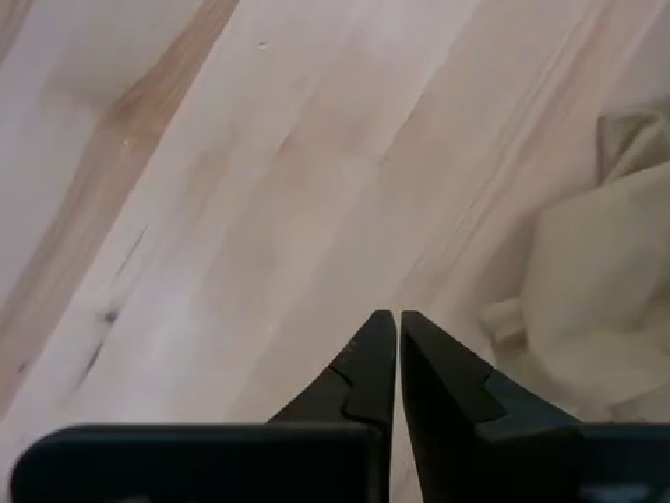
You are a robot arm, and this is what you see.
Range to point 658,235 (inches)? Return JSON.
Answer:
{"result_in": 9.1}
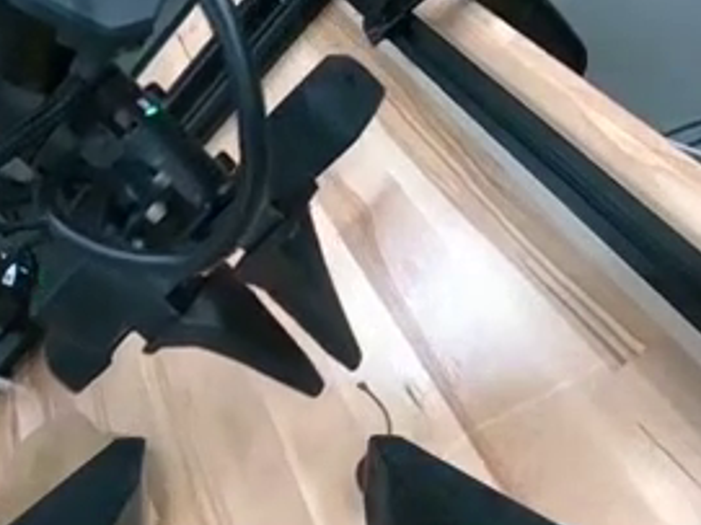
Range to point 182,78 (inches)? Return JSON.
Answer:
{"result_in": 27.2}
